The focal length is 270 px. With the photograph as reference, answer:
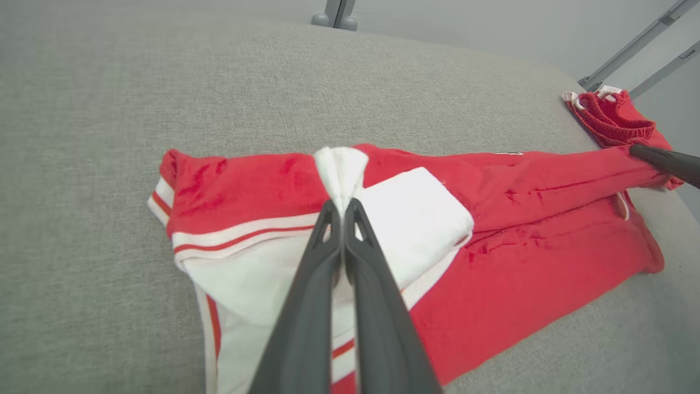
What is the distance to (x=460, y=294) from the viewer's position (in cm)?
17.3

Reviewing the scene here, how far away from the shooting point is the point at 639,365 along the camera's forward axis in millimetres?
213

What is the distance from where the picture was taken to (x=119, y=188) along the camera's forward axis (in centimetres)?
15.1

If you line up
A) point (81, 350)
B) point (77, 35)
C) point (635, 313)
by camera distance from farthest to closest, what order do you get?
point (635, 313)
point (77, 35)
point (81, 350)

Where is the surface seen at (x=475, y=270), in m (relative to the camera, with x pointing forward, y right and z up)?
(0.185, 0.086, -0.059)

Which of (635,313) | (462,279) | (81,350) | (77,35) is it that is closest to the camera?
(81,350)

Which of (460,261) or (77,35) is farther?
(77,35)

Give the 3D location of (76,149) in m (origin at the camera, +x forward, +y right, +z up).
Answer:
(0.156, -0.168, 0.022)

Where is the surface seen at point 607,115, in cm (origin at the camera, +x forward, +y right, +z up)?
(37.6, 36.9, 10.0)

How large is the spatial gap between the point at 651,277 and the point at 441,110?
0.29 metres

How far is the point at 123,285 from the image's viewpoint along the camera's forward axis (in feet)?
0.42

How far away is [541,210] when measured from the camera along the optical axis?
215 mm

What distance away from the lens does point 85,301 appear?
12.0 centimetres

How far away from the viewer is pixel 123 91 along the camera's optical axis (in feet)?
0.62

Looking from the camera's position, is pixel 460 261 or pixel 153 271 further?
pixel 460 261

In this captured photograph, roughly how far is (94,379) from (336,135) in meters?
0.20

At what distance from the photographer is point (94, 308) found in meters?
0.12

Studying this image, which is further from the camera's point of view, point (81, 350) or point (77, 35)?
point (77, 35)

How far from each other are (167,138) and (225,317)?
0.412ft

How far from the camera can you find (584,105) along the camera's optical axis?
0.39 metres

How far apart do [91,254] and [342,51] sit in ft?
0.93

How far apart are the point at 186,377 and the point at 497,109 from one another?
374mm

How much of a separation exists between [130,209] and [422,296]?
177 millimetres
